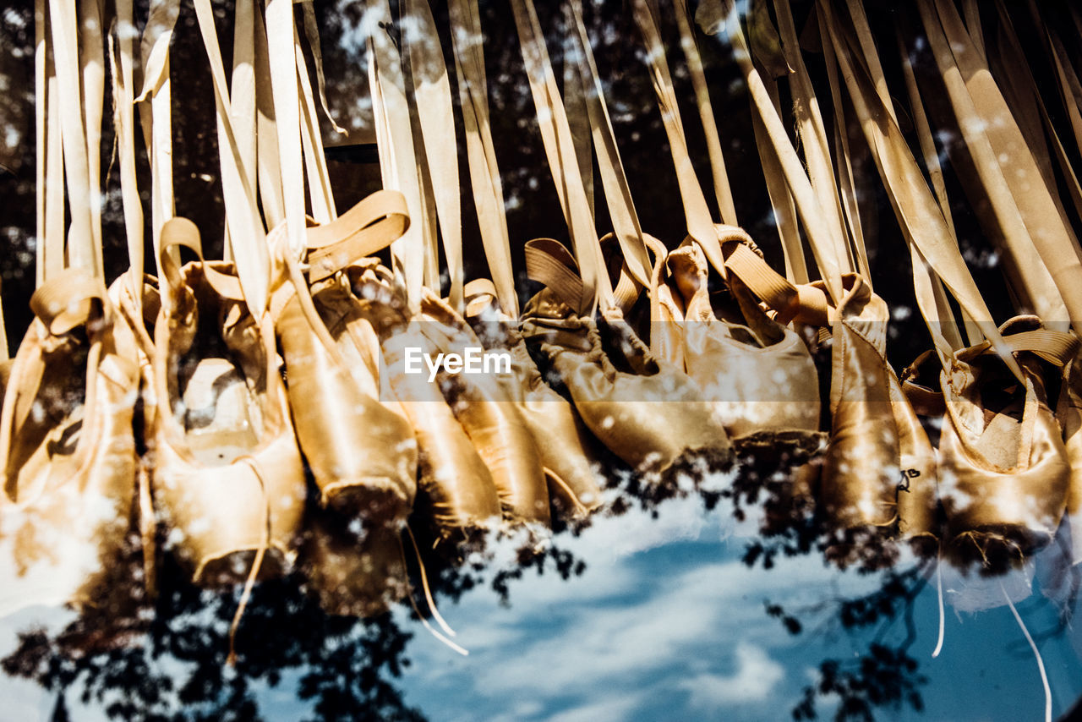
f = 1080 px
Prompt: From this photo, how wide is the hanging shoe at [220, 425]? Answer in centimetres.
Response: 7.3

Prompt: How far is the hanging shoe at [220, 425] from the drawstring at [254, 564]? Answer in centimetres.
Response: 10.2

